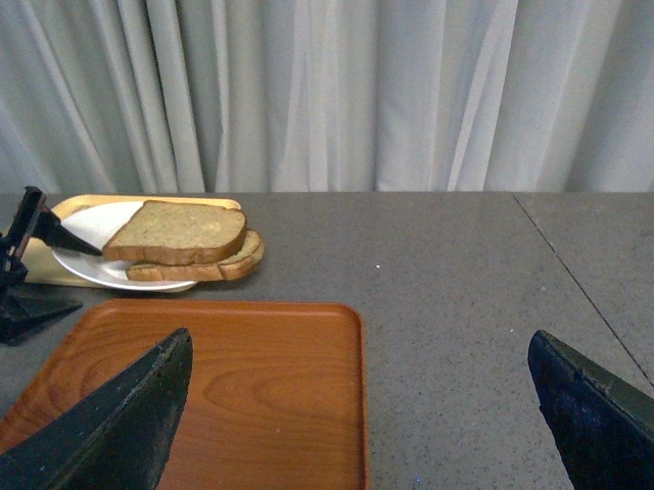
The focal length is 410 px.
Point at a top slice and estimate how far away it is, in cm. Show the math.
Location: (171, 234)
Opposite edges: (119, 229), (243, 239)
Span in the image = sqrt((243 - 119)^2 + (239 - 229)^2) = 124 px
Physical span: about 15.1 cm
Depth = focal length * physical span / span in the image = 410 * 15.1 / 124 = 49.9 cm
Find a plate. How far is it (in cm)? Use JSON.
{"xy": [96, 224], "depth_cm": 55.9}
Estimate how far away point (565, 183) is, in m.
0.70
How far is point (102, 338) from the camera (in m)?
0.42
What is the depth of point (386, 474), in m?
0.30
